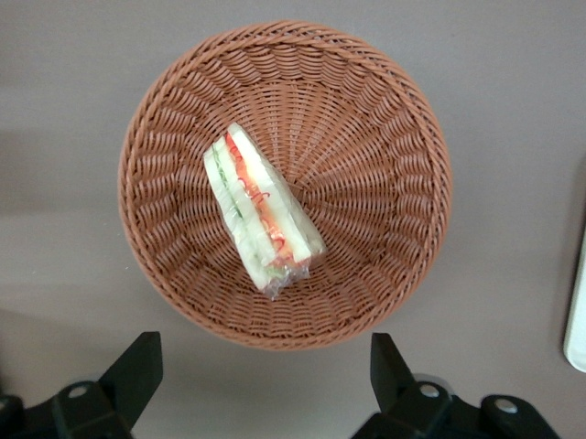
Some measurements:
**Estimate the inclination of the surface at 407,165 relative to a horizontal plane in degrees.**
65°

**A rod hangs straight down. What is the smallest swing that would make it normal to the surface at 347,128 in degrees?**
5°

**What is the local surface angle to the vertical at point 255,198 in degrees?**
47°

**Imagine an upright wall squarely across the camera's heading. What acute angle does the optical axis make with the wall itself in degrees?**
14°

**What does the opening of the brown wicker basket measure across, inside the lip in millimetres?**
273 mm

